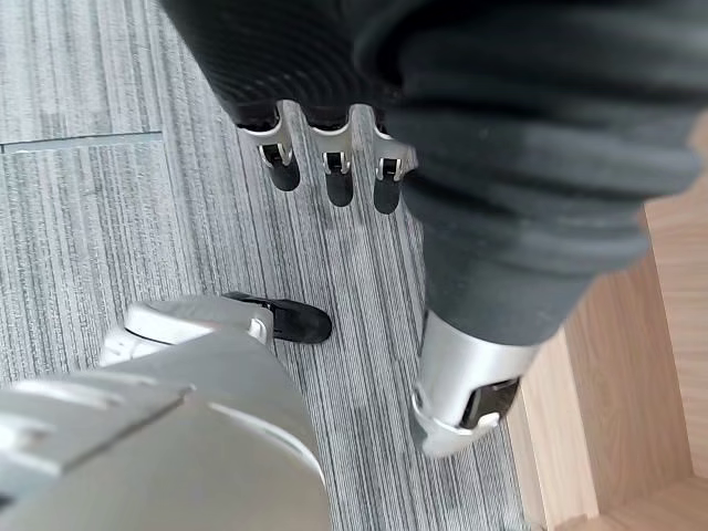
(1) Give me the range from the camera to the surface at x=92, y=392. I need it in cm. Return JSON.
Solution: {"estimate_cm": 11.5}
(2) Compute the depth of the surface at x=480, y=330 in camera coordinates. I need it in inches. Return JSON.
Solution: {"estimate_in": 2.5}
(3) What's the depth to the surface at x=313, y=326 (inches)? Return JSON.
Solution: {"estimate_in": 22.7}
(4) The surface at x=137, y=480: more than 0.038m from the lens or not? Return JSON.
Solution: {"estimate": true}
